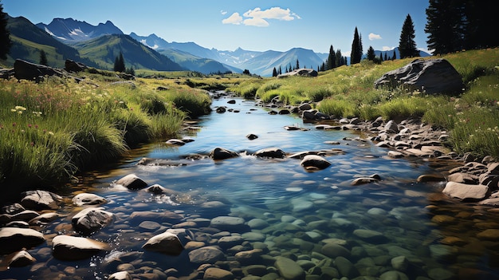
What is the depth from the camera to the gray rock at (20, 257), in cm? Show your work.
Opposite edges: (8, 265), (33, 257)
True size across the line of sight ≈ 30.4 cm
Apparent size = √((33 − 8)² + (265 − 257)²) = 26 px
Focal length ≈ 310 px
Depth = focal length × true size / apparent size = 310 × 30.4 / 26 = 362.5 cm
